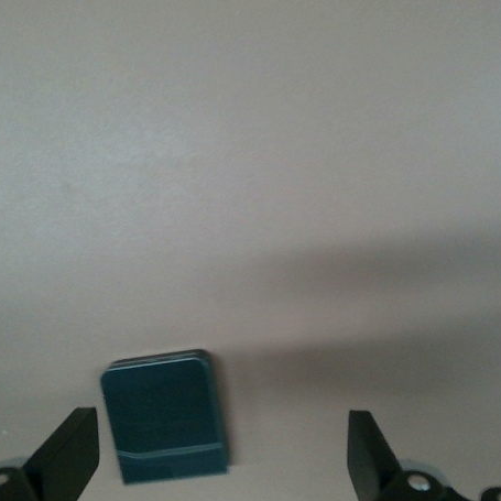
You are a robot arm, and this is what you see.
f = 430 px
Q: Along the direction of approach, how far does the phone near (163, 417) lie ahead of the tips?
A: 10.4 cm
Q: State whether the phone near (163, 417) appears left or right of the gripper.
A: left
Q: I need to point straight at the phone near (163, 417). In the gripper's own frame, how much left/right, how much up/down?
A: left by 4.7 cm / down by 5.0 cm
